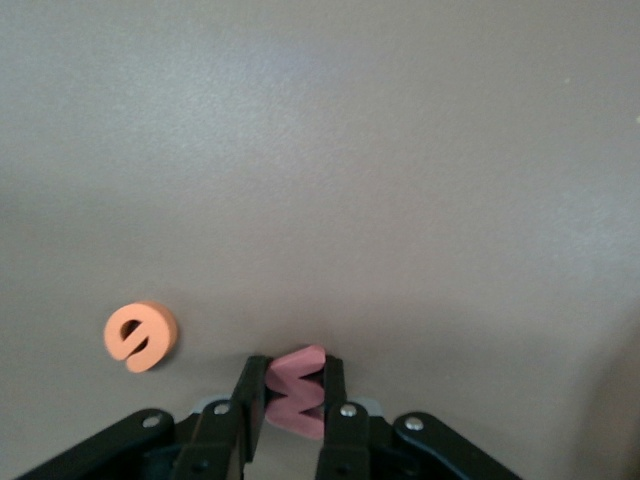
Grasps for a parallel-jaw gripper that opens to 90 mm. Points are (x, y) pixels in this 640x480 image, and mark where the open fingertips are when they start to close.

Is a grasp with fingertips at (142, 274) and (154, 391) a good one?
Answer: Yes

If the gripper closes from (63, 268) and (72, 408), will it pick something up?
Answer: No

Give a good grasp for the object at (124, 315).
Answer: [[114, 281], [175, 383]]

